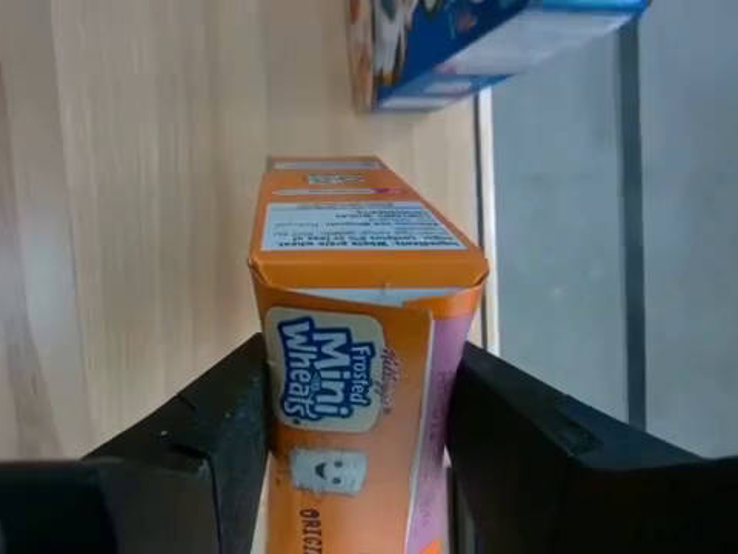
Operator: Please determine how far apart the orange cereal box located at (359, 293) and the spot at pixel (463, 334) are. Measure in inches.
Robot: 0.8 inches
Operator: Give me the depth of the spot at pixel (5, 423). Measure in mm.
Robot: 226 millimetres
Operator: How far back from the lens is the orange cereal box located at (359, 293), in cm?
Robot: 8.2 centimetres
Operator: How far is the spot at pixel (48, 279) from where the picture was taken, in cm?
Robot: 23.0 centimetres
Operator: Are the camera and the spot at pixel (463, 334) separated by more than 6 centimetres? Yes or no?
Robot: Yes
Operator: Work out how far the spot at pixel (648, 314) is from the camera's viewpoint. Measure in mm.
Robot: 1559 millimetres
